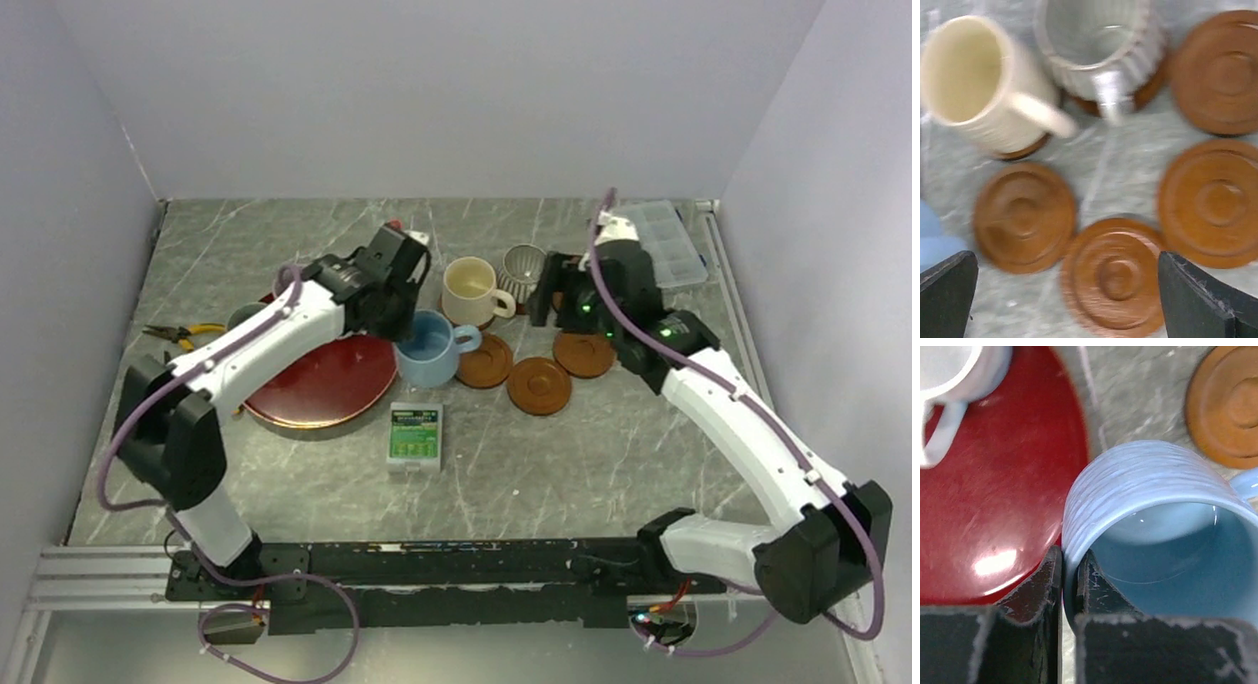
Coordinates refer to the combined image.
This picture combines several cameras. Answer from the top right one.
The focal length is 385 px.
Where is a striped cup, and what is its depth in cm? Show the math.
Position in the image: (1097, 40)
Endpoints: (1047, 62), (1163, 62)
Size in pixels = 1163 − 1047 = 116 px
Actual size ≈ 9.8 cm
Distance = focal length × actual size ÷ size in pixels = 385 × 9.8 ÷ 116 = 32.5 cm
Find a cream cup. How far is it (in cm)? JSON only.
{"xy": [974, 84], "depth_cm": 36.6}
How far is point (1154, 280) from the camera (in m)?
0.335
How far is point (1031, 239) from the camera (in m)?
0.372
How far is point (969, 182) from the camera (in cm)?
40.6
